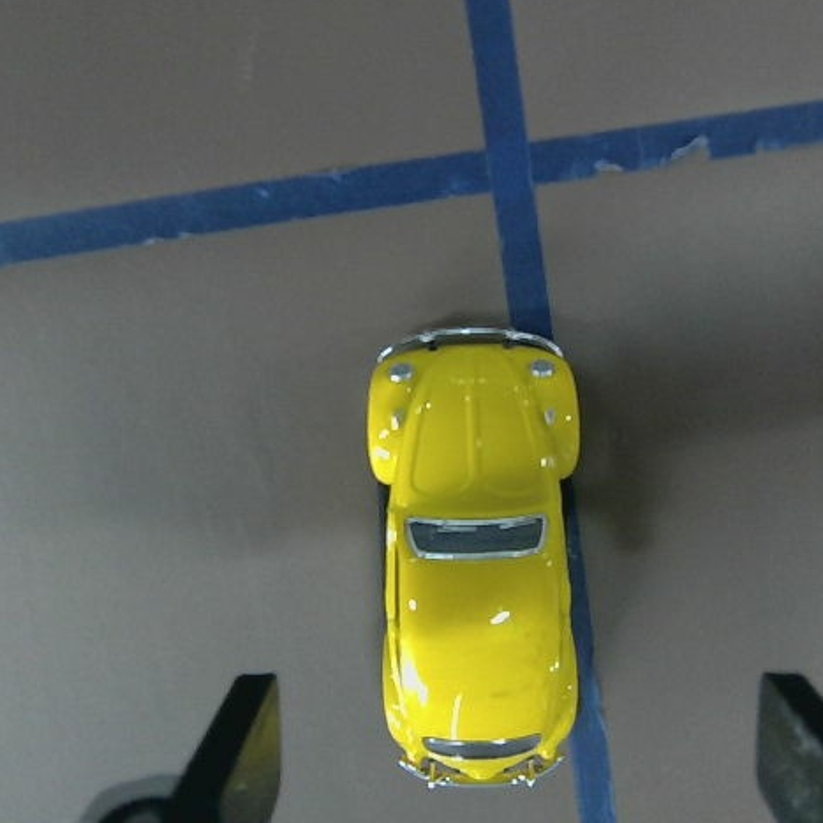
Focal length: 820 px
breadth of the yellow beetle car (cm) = 3.6
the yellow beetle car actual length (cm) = 9.8
